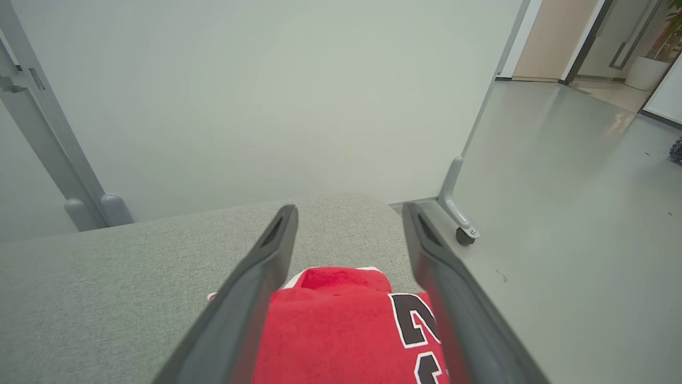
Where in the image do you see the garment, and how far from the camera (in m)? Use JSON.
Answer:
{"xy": [341, 330], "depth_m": 0.195}

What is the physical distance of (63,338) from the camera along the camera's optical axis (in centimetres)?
21.7

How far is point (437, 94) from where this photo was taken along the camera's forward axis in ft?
2.37

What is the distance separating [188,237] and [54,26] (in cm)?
40.8

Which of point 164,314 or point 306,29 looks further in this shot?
point 306,29

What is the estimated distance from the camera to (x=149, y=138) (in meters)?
0.53

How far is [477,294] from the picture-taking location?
0.213 feet

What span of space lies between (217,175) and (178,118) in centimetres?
15.0

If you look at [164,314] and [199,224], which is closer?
[164,314]

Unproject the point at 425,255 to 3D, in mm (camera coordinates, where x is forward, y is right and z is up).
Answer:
(78, 25, -20)

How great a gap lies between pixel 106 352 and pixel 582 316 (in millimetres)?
1044

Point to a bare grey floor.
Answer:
(575, 213)

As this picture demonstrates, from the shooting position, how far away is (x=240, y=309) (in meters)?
0.07

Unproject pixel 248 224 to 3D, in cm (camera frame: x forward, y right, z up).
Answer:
(36.1, -12.7, -4.9)

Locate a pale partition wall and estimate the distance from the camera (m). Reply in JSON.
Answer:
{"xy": [266, 96], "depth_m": 0.562}

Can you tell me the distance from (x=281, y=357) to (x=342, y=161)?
58.0cm

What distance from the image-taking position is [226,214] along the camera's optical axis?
0.37 metres

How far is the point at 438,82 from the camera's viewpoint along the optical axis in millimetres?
702

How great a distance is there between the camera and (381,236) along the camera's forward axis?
372 millimetres

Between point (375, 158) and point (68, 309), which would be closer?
point (68, 309)
